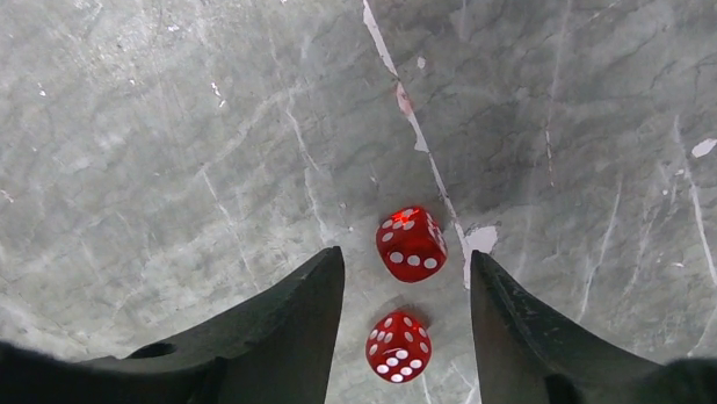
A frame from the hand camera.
**need width of the red die at (397,344)
Use metres.**
Something like 0.023m.

**need width of the red dice at (411,245)
Use metres.**
Something like 0.019m.

**Not the pixel distance, the real one: how far is the red dice at (411,245) from the red die at (397,344) in metres?**
Roughly 0.043m in a straight line.

